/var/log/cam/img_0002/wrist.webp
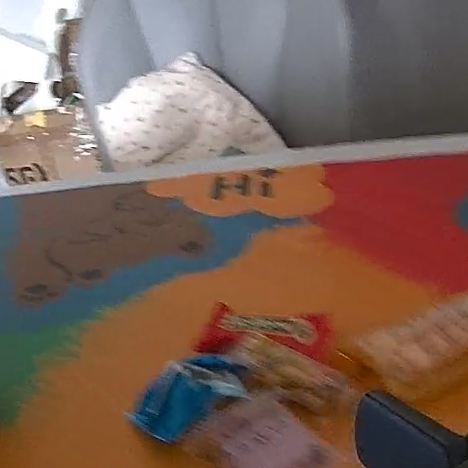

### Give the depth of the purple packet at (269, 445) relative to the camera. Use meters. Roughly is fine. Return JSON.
{"estimate_m": 0.26}

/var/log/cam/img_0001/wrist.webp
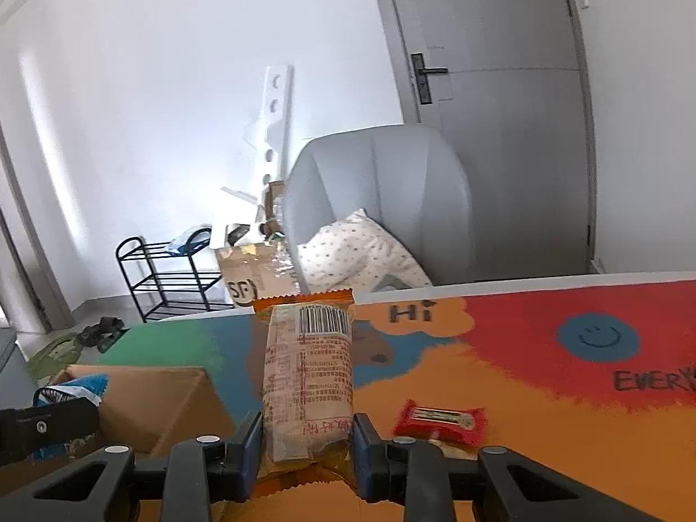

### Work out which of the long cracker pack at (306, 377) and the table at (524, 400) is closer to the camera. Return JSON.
{"estimate": "long cracker pack"}

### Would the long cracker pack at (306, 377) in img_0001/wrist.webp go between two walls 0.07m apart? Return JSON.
{"estimate": true}

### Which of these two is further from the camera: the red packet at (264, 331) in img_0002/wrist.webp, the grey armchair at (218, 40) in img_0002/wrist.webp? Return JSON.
{"estimate": "grey armchair"}

